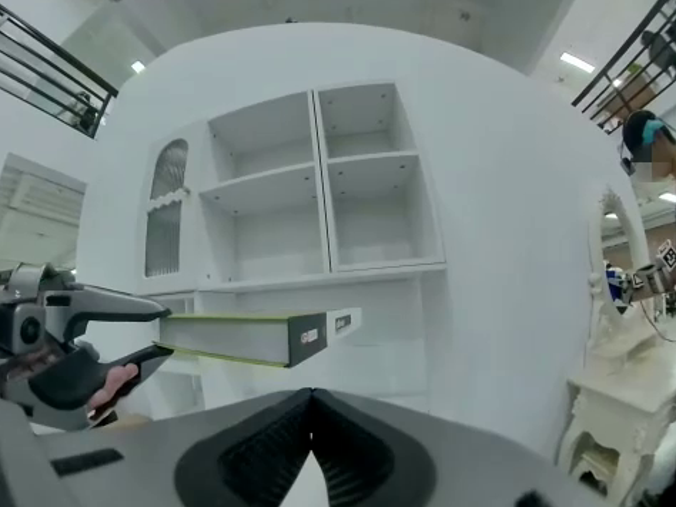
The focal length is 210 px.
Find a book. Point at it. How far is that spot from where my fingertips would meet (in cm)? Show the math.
Where the fingertips would meet: pixel (297, 383), depth ~ 10.7 cm
Book: pixel (244, 336), depth ~ 13.8 cm
Ahead = object depth - fingertip depth = 13.8 - 10.7 = 3.1 cm
Right of the fingertips ~ -3.7 cm
Down from the fingertips ~ -1.6 cm
Straight-line distance = sqrt(ahead**2 + right**2 + down**2) = sqrt(3.1**2 + (-3.7)**2 + (-1.6)**2) = 5.1 cm
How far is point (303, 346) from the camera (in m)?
0.140
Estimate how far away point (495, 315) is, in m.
0.647
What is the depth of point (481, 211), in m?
0.674
